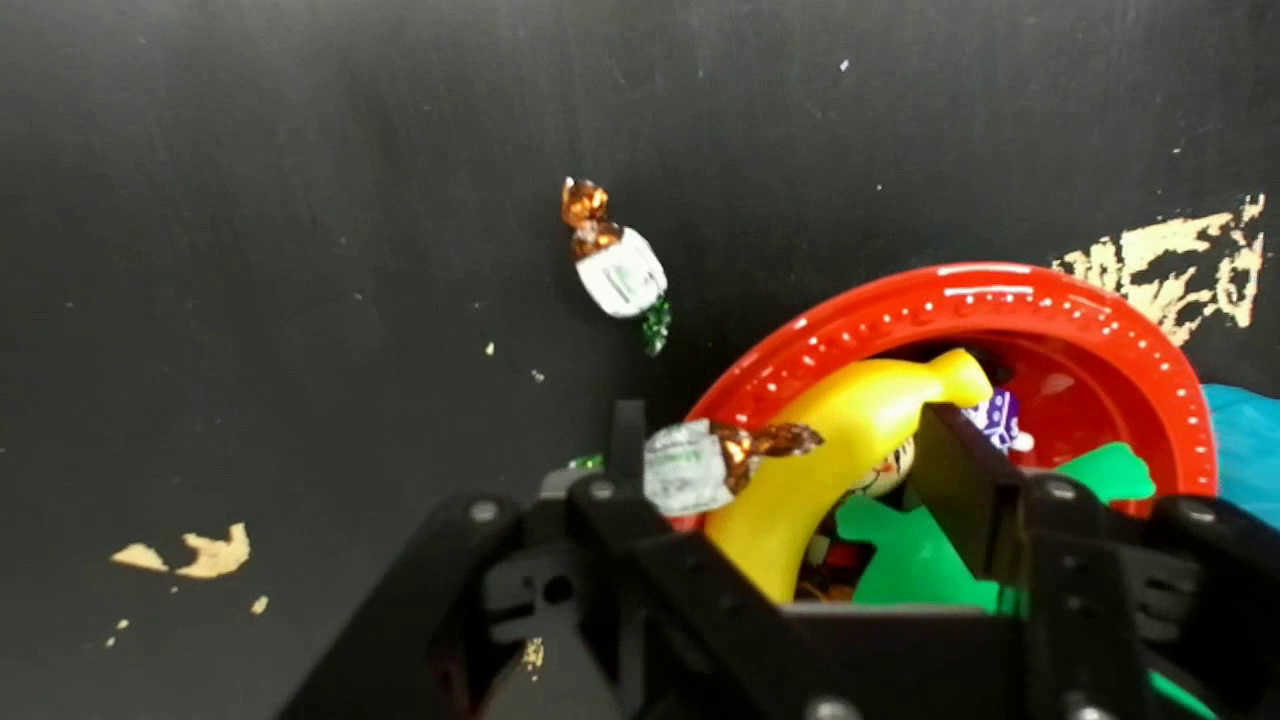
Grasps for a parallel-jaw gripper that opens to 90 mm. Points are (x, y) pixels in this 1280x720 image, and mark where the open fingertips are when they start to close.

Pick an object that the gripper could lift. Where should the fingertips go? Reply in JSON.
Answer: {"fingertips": [[544, 288], [670, 210]]}

